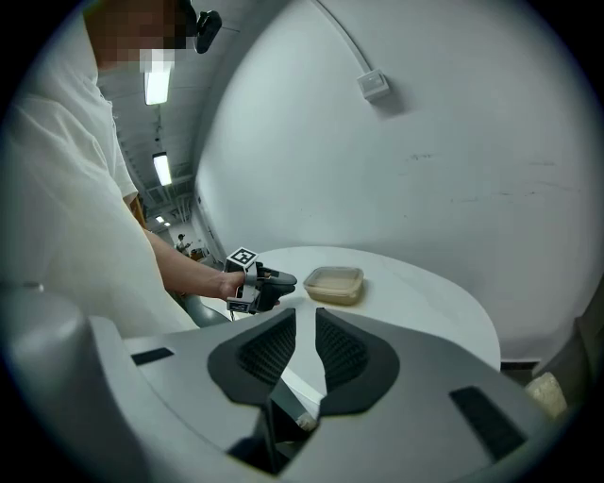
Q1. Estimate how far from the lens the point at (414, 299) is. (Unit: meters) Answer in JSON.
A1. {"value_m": 0.272}

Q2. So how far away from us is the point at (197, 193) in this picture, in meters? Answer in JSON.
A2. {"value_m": 2.691}

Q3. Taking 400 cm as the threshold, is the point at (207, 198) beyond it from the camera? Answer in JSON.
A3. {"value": false}

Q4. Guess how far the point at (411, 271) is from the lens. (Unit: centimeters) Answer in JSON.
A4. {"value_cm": 35.6}

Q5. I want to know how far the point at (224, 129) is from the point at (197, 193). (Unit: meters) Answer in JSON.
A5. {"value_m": 2.327}

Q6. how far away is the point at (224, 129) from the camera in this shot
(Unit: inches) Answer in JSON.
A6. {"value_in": 40.6}

